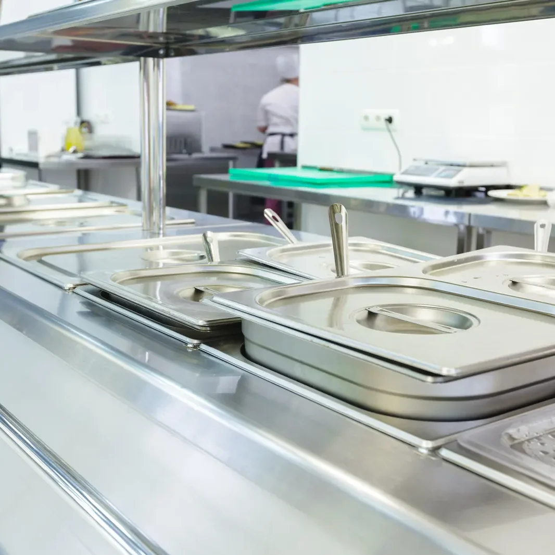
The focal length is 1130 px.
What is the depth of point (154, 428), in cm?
141.2
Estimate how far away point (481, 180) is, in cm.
312.6
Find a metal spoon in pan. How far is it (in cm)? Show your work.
Position in the image: (339, 238)
Opposite edges: (337, 204), (343, 277)
Size in the image = √((343 − 337)² + (277 − 204)²) = 73 px
Actual size ≈ 10.2 cm
Distance = focal length × actual size ÷ size in the image = 1130 × 10.2 ÷ 73 = 157.9 cm
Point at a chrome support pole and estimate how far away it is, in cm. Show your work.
Position in the image: (153, 129)
Opposite edges: (153, 10), (154, 233)
Size in the image = √((154 − 153)² + (233 − 10)²) = 223 px
Actual size ≈ 45.2 cm
Distance = focal length × actual size ÷ size in the image = 1130 × 45.2 ÷ 223 = 229.0 cm
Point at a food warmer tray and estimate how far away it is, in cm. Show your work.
Position in the image: (185, 292)
Opposite edges: (84, 280), (297, 282)
Size in the image = √((297 − 84)² + (282 − 280)²) = 213 px
Actual size ≈ 32.1 cm
Distance = focal length × actual size ÷ size in the image = 1130 × 32.1 ÷ 213 = 170.3 cm
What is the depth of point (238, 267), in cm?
179.9
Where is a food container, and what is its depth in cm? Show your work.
Position in the image: (126, 253)
Opposite edges: (2, 257), (282, 240)
Size in the image = √((282 − 2)² + (257 − 240)²) = 281 px
Actual size ≈ 50.6 cm
Distance = focal length × actual size ÷ size in the image = 1130 × 50.6 ÷ 281 = 203.5 cm
